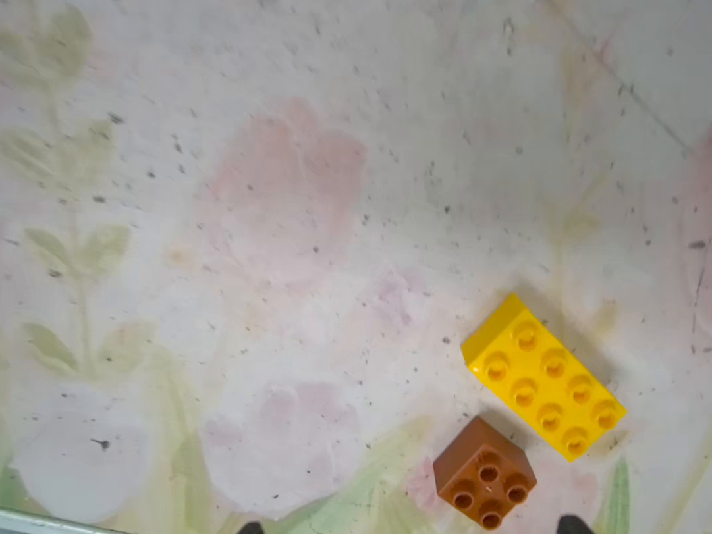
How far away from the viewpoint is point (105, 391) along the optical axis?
0.660 ft

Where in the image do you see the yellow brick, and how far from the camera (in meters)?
(545, 374), 0.163 meters

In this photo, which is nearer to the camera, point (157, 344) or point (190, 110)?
point (190, 110)

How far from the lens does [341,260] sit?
0.181 metres

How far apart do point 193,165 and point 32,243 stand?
0.229 ft

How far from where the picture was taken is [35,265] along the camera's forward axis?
189 mm

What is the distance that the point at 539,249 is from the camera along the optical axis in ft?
0.571

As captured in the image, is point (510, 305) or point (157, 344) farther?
point (157, 344)

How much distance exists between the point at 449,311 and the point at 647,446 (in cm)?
11.8

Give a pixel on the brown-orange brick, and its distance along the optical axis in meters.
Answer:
(485, 473), 0.180 meters

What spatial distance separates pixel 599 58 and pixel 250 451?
208 millimetres

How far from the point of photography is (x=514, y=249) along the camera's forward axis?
17.5cm

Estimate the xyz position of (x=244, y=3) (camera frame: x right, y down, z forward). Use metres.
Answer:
(-0.036, -0.082, 0.161)

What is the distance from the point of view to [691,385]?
184mm

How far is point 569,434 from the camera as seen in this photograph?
17.0 centimetres

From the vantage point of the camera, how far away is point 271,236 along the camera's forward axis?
0.180 meters

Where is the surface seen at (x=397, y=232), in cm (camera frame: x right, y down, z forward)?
(1.8, -1.2, 17.6)

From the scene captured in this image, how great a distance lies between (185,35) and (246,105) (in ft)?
0.091
